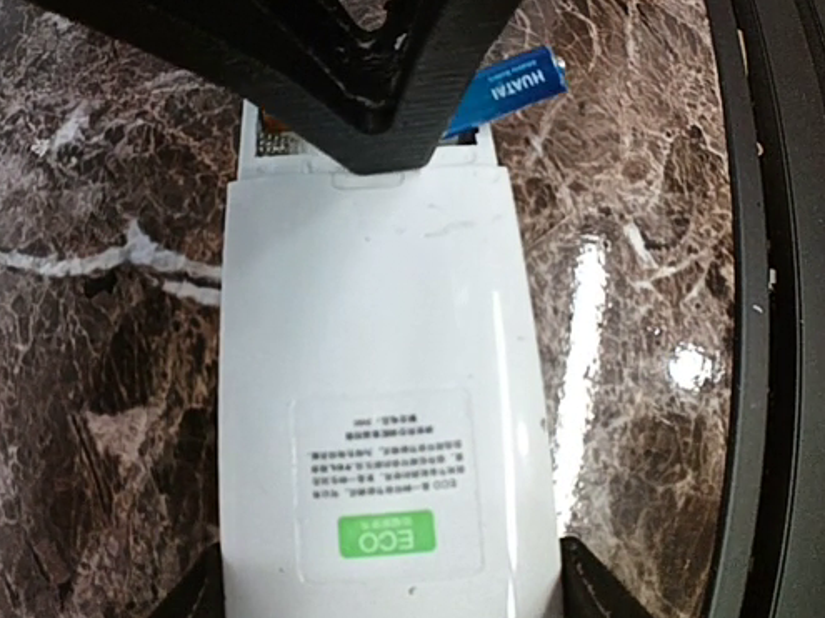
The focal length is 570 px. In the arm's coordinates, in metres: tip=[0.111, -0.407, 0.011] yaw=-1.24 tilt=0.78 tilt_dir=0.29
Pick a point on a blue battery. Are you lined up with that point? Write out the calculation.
Blue battery: at (507, 87)
Going straight down, the gripper lands at: (397, 571)
Offset right in the picture ~ 0.022 m
Offset up in the picture ~ 0.085 m
Picture right, in the arm's axes = (cos(yaw), sin(yaw)) = (cos(-1.24), sin(-1.24)) = (0.325, -0.946)
Picture up, in the arm's axes = (-sin(yaw), cos(yaw)) = (0.946, 0.325)
Move = offset right * picture right + offset up * picture up = 0.022 * (0.325, -0.946) + 0.085 * (0.946, 0.325) = (0.088, 0.007) m
Goal = tip + move = (0.111, -0.407) + (0.088, 0.007) = (0.199, -0.400) m
Length of the move = sqrt(0.088**2 + 0.007**2) = 0.088 m
Lined up (within 0.02 m)? 0.088 >= 0.02, so no
